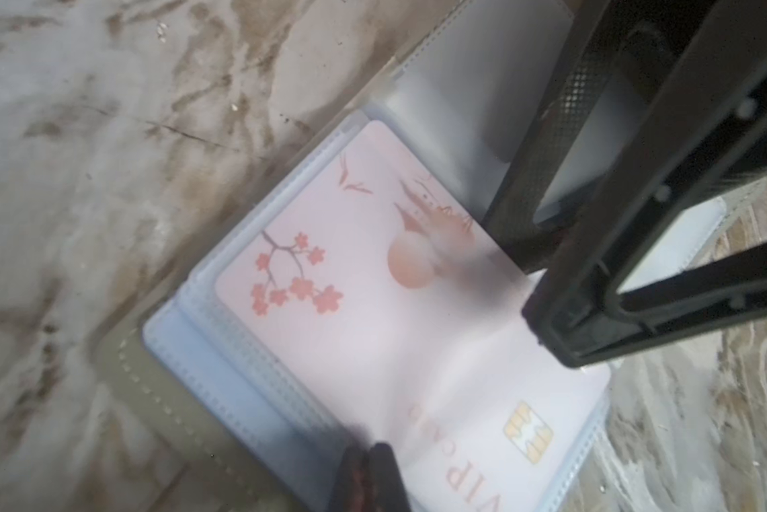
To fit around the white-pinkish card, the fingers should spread 5.2 centimeters.
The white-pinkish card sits 9.8 centimeters from the camera.
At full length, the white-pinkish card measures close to 8.1 centimeters.
